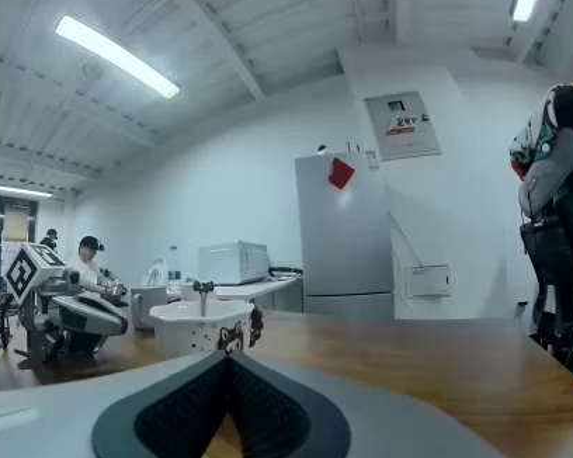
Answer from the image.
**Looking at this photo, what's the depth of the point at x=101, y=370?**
It's 164 mm away.

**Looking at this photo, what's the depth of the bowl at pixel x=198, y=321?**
It's 142 mm away.

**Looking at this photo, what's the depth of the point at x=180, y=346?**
It's 136 mm away.

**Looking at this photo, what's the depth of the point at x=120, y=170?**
It's 2948 mm away.

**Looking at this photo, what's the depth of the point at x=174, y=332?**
It's 138 mm away.

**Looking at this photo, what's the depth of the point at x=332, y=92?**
It's 1949 mm away.

